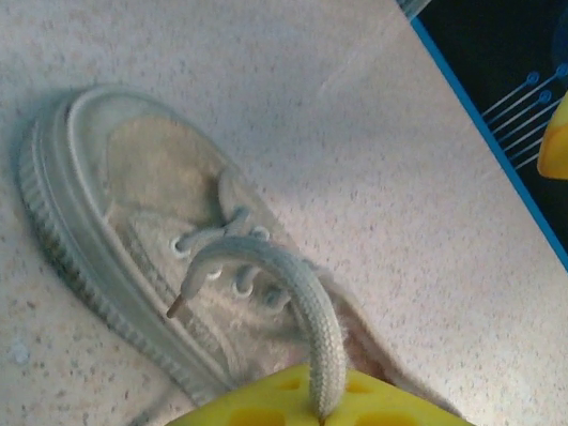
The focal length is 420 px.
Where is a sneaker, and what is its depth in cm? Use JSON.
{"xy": [151, 224], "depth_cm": 16.9}
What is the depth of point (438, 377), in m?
0.315
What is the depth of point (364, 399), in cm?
7.4
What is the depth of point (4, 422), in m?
0.150
